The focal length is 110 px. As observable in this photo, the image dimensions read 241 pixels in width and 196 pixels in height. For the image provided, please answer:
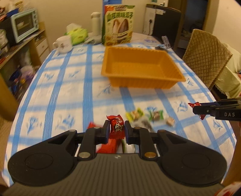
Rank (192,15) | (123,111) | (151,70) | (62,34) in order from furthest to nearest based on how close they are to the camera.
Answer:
(192,15)
(62,34)
(151,70)
(123,111)

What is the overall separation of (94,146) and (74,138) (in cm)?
2.4

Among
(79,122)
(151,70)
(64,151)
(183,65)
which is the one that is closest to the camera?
(64,151)

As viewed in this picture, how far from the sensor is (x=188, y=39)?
2.58 metres

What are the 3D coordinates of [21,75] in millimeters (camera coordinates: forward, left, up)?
(792, 942, 191)

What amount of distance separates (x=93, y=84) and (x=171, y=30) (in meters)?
1.05

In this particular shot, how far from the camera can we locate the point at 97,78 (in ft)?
1.31

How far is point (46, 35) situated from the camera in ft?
3.45

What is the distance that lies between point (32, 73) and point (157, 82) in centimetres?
110.5

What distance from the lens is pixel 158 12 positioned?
2.573 ft

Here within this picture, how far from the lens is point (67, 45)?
0.52 metres

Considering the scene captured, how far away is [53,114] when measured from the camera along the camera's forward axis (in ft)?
0.93

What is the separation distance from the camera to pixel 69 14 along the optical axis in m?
0.95

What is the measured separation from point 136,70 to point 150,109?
0.19 m

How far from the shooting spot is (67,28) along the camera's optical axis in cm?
55.5

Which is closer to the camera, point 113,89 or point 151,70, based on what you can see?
point 113,89

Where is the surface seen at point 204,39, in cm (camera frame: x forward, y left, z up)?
(65.0, -73.4, 47.0)

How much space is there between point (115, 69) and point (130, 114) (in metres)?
0.22

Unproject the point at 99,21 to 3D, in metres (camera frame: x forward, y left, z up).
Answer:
(0.669, 0.124, 0.526)

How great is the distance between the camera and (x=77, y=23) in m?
1.05

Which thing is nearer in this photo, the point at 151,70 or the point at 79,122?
the point at 79,122

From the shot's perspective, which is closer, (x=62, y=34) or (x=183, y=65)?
(x=183, y=65)

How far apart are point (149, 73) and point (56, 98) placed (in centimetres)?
35.6
